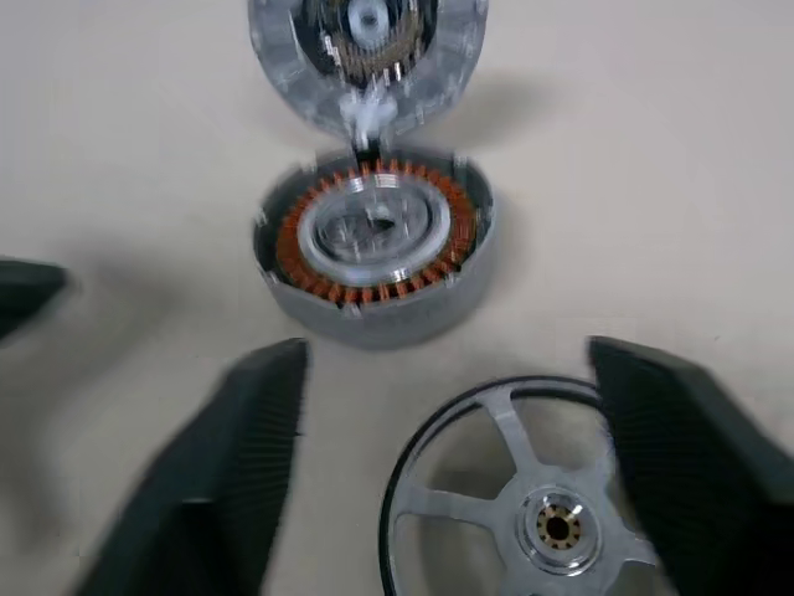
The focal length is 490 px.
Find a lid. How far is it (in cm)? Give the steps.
Pixel: (365, 67)
Edge pixels: (267, 74), (470, 74)
Span in pixels = 470 − 267 = 203 px
Actual span ≈ 8.1 cm
Depth = focal length × actual span ÷ span in pixels = 490 × 8.1 ÷ 203 = 19.6 cm
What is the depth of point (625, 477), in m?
0.087
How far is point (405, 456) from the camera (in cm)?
13.1
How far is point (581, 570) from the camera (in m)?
0.102
